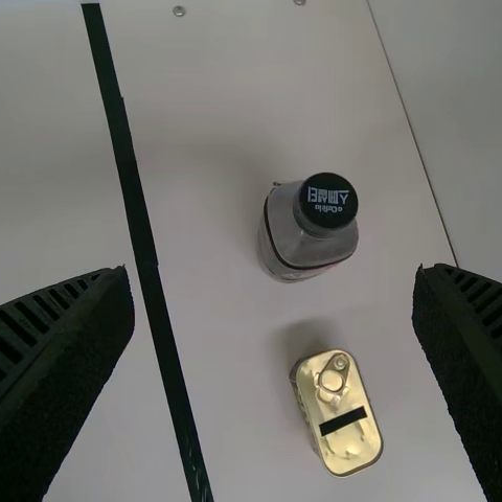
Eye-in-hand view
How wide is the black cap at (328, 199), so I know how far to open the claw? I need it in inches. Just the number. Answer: 1.5
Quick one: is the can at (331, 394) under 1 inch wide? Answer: No
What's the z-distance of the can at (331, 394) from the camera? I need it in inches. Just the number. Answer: 13.7
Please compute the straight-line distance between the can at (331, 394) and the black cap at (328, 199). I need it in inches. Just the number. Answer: 7.0
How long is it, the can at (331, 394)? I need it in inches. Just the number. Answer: 3.9
